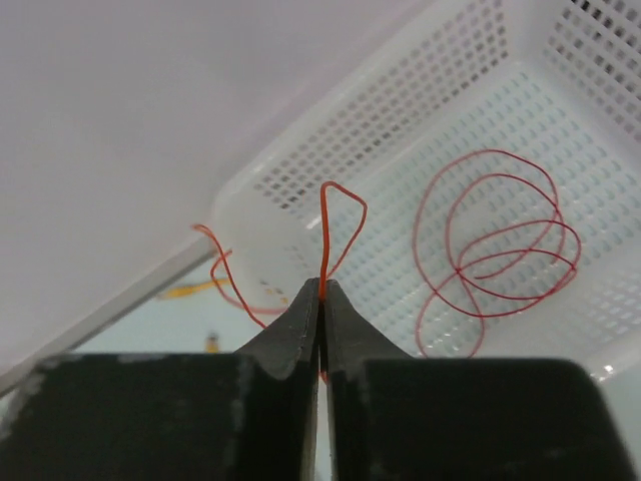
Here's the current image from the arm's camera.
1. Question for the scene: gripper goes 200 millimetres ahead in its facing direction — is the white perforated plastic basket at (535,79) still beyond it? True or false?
true
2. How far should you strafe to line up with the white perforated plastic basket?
193 millimetres to the right
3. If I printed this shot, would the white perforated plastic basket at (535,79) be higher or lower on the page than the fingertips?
higher
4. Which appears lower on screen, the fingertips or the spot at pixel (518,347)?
the spot at pixel (518,347)
